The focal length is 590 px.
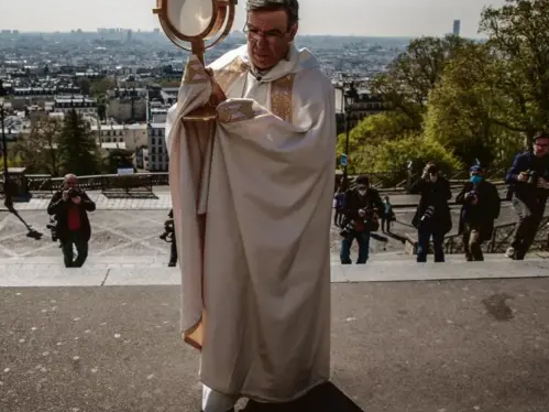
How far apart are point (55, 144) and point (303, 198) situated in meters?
70.6

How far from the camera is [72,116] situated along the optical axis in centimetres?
6559

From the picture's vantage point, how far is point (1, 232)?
787 inches

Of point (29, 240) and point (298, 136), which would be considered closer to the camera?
point (298, 136)

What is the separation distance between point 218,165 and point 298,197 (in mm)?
443

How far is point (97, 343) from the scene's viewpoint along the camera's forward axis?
411cm

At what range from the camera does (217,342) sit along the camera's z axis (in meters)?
3.15

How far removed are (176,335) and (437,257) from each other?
4357mm

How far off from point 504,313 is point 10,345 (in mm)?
3655

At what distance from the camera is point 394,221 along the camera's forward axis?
21266 mm

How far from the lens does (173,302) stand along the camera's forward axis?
4.75 meters

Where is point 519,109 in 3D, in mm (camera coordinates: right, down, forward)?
(12143, -4779, 29207)

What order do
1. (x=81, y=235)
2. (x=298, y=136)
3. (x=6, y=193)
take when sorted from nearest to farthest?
1. (x=298, y=136)
2. (x=81, y=235)
3. (x=6, y=193)

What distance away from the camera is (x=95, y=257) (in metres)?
15.8

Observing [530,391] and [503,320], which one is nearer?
[530,391]

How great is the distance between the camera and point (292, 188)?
301cm

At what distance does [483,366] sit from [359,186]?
4.59 m

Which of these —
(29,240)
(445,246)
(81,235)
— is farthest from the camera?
(29,240)

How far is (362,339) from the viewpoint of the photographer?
4219 mm

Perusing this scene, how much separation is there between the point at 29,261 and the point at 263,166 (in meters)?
3.70

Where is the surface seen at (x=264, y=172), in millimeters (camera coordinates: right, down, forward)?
(-51, -170, 2969)

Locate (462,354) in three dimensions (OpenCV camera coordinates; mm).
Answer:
(1267, 995, 4049)

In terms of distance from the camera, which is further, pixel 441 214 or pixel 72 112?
pixel 72 112
